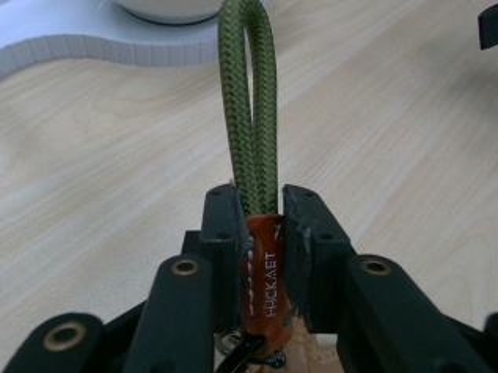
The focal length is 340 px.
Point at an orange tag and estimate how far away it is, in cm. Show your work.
Location: (266, 304)
Opposite edges: (267, 216), (267, 354)
Apparent size = 354 − 216 = 138 px
Real size ≈ 3.6 cm
Distance from the camera = focal length × real size / apparent size = 340 × 3.6 / 138 = 8.9 cm
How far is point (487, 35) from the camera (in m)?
0.219
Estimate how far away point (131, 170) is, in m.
0.168
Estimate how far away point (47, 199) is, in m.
0.153
